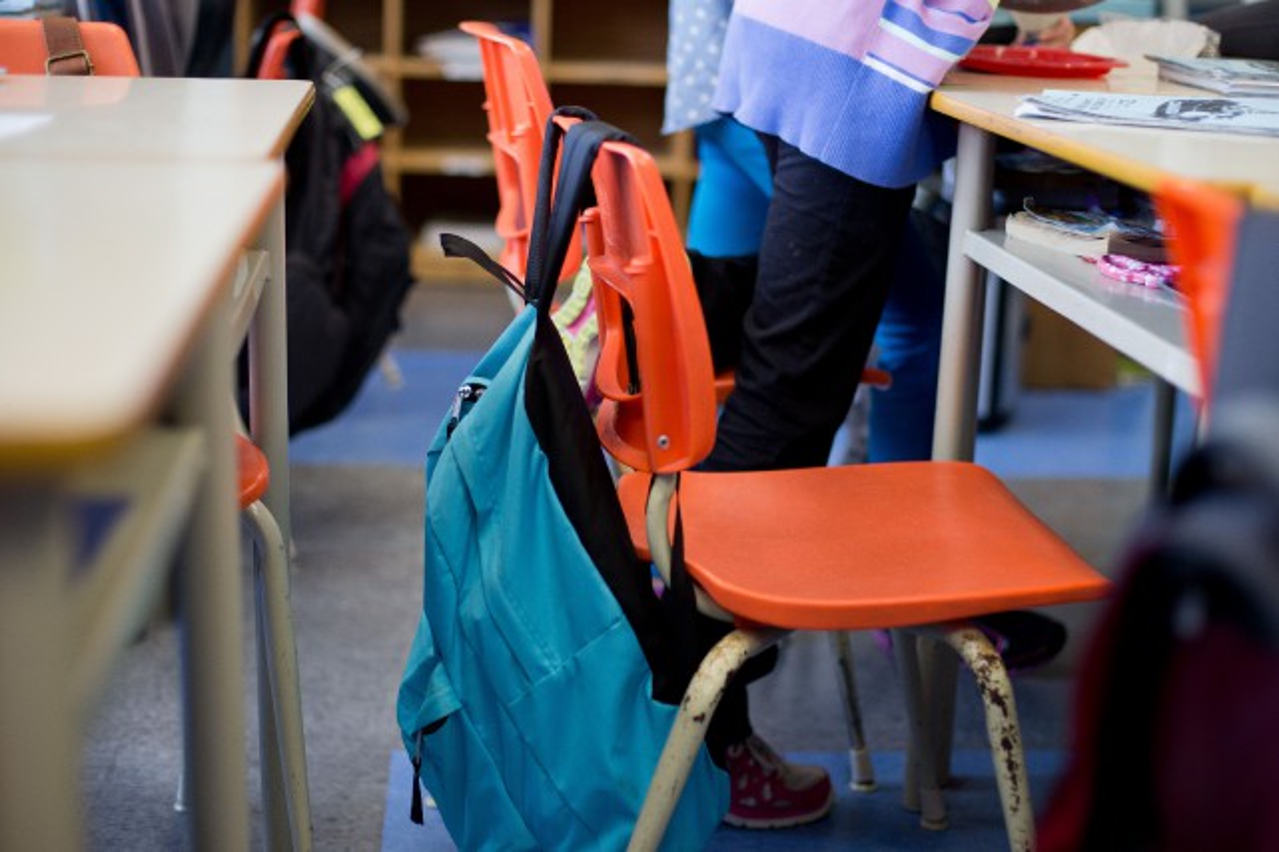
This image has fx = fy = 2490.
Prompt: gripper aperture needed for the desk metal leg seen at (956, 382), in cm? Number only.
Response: 3

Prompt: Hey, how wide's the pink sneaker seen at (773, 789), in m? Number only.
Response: 0.07

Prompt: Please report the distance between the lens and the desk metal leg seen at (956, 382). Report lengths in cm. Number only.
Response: 237

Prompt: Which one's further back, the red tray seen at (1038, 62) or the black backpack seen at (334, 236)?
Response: black backpack

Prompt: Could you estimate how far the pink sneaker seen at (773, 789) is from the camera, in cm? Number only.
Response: 244

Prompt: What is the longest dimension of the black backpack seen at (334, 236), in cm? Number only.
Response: 46

